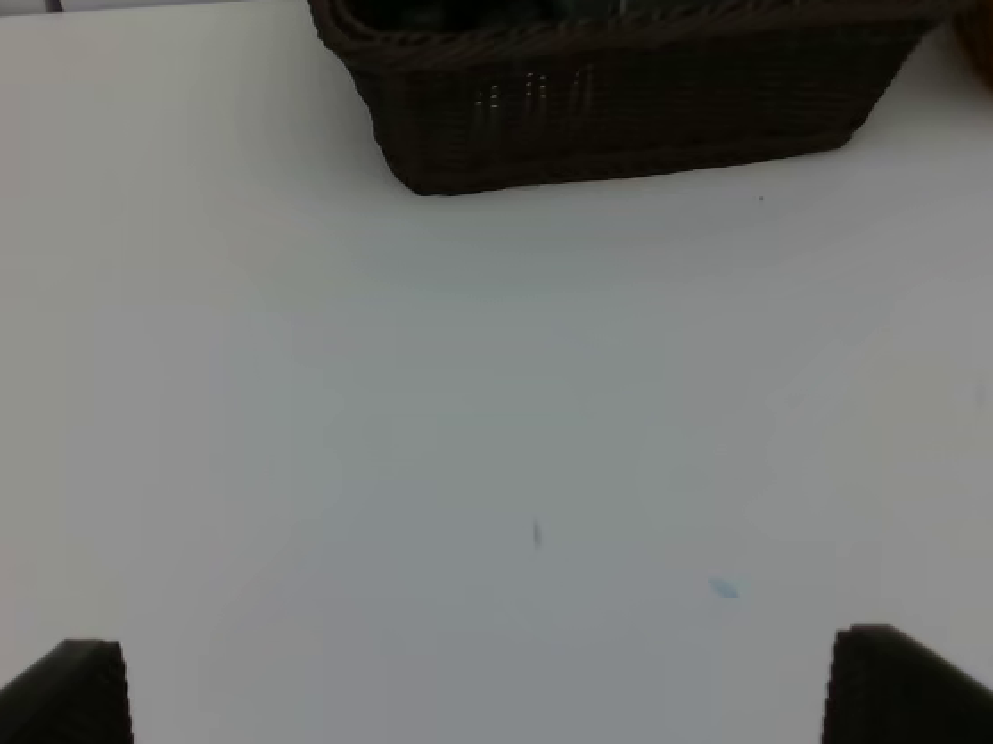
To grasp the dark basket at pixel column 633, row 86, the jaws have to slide right.
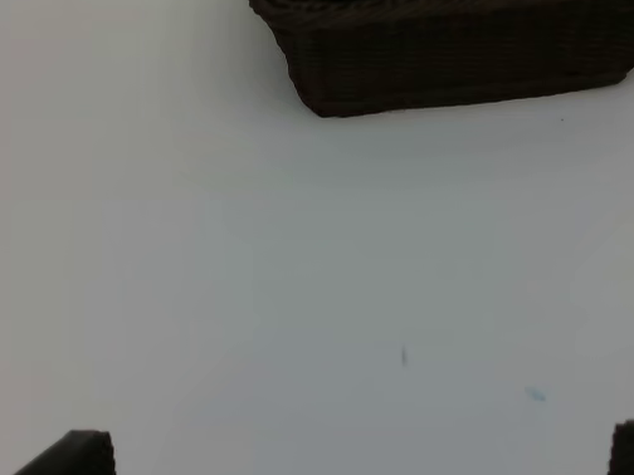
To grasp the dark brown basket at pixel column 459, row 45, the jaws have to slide right.
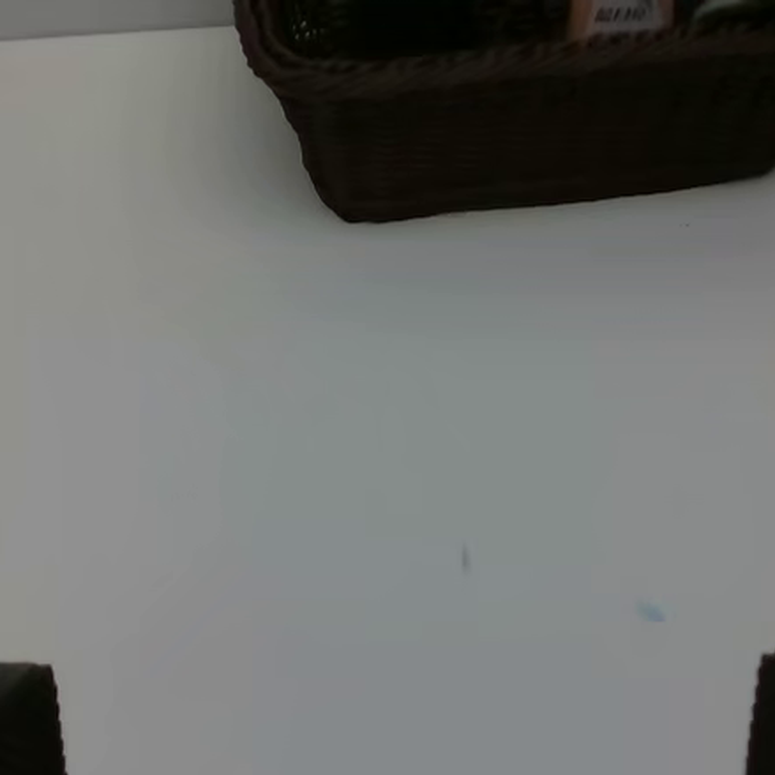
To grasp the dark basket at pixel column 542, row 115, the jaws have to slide right.
